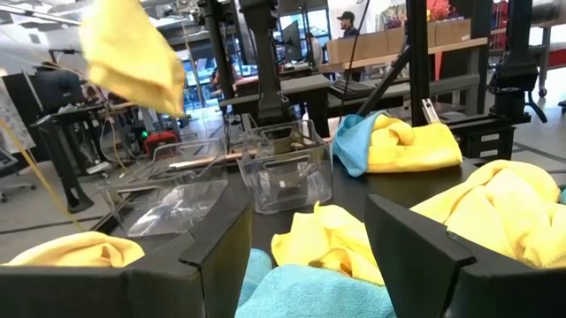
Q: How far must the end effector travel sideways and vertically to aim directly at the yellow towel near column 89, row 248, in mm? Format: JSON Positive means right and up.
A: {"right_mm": -248, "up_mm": -161}
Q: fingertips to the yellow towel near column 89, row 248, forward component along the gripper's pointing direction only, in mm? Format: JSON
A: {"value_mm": 190}
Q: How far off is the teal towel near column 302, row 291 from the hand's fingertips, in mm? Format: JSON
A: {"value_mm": 145}
